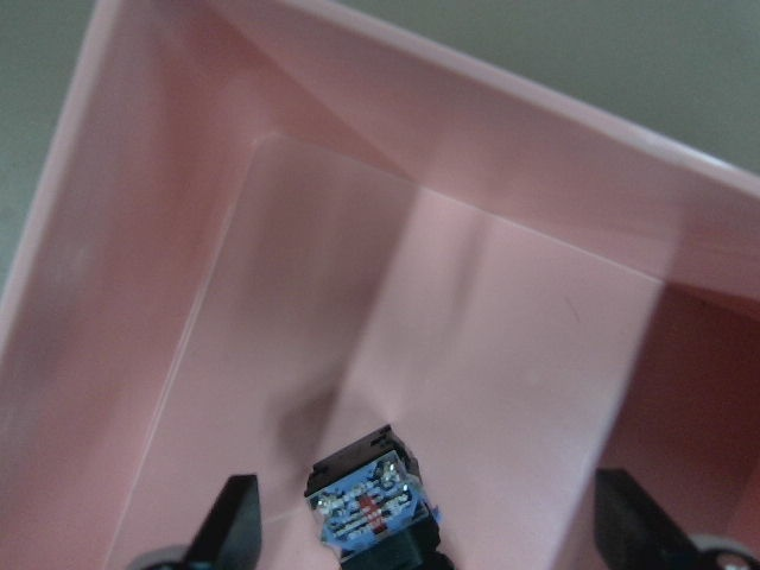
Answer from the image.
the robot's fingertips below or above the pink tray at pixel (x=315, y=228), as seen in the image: below
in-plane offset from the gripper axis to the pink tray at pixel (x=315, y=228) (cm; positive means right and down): -3.6, -7.4
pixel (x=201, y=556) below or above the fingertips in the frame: below
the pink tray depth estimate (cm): 19.7
